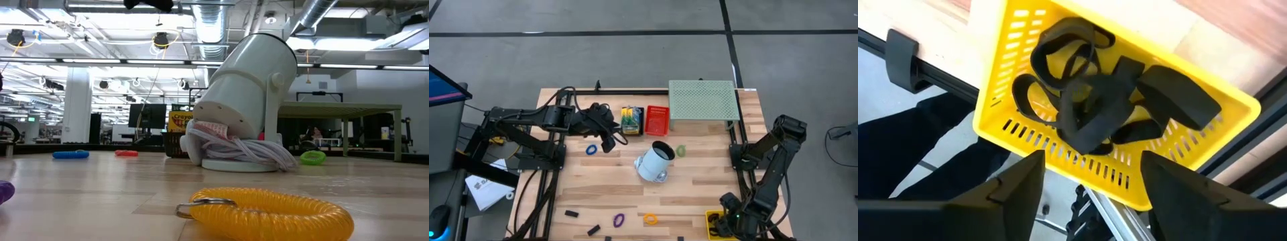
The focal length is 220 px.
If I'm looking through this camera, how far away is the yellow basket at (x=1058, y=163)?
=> 0.172 metres.
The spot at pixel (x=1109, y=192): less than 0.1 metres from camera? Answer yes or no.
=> No.
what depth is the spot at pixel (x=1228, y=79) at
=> 0.166 metres.
